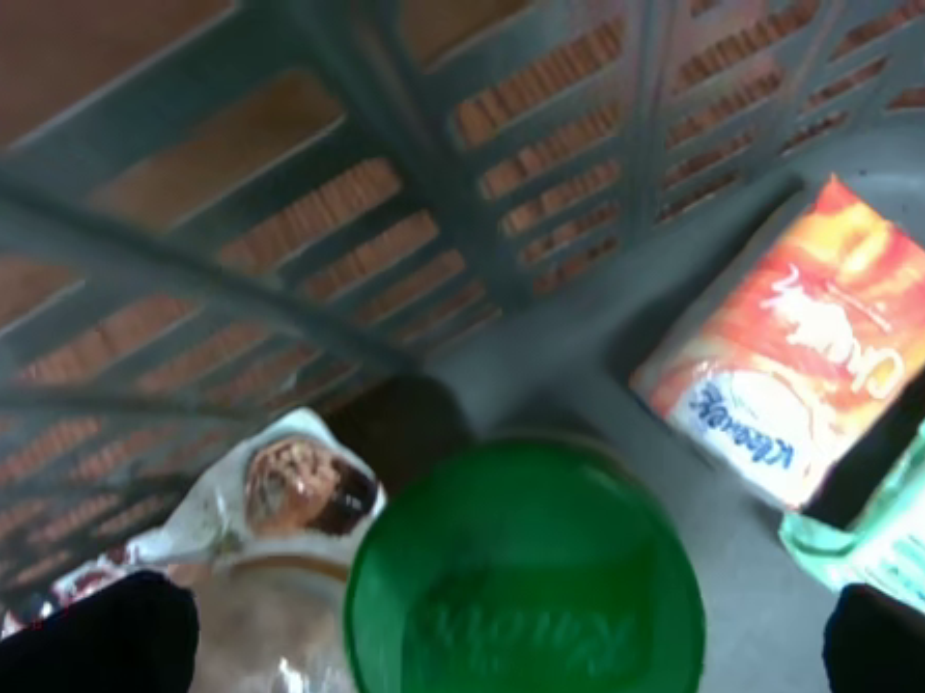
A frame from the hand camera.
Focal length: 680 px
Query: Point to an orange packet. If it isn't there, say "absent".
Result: (811, 341)
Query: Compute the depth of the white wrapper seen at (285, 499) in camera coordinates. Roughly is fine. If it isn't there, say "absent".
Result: The estimated depth of the white wrapper seen at (285, 499) from the camera is 7 inches.
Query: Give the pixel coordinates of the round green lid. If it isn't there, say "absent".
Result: (525, 602)
